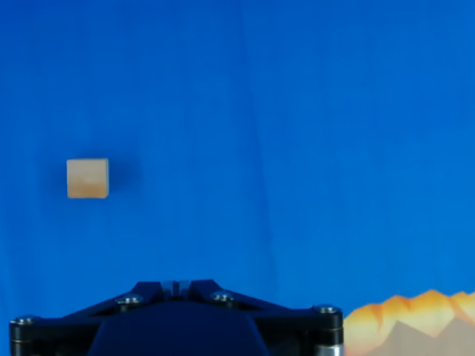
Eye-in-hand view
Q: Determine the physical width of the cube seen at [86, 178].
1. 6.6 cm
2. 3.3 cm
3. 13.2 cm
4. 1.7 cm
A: 2.
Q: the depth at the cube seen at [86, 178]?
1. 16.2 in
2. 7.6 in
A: 1.
